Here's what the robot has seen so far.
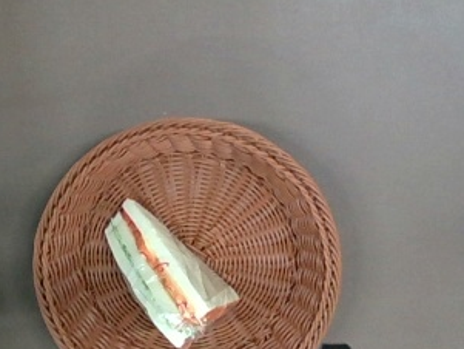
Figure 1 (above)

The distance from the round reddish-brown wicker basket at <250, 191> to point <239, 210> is 2 cm.
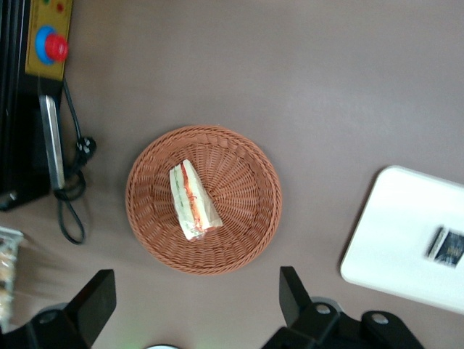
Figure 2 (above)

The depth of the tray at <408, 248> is 60 cm.
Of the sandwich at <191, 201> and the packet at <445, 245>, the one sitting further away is the packet.
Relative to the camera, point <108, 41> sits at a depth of 52 cm.
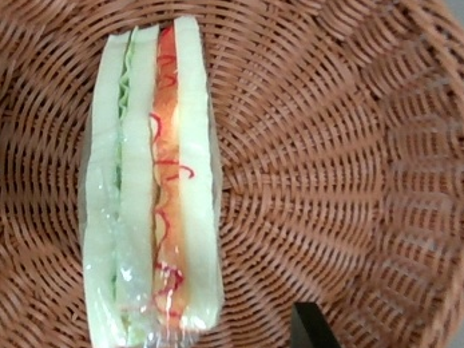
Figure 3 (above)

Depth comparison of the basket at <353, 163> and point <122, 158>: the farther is the basket at <353, 163>.
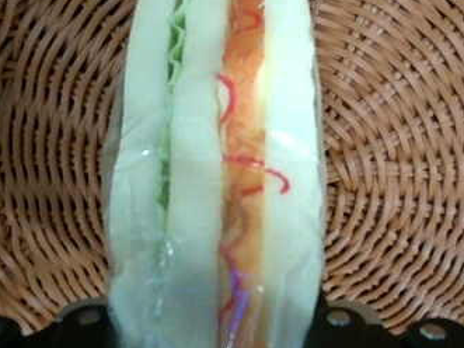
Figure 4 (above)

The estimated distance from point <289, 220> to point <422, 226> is 10 cm.
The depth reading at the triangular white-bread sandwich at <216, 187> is 12 cm.
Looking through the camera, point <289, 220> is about 12 cm away.
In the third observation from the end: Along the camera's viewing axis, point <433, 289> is 63 cm out.
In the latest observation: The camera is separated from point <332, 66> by 19 cm.
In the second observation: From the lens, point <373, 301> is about 63 cm away.
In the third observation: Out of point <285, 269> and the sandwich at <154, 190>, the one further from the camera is point <285, 269>.
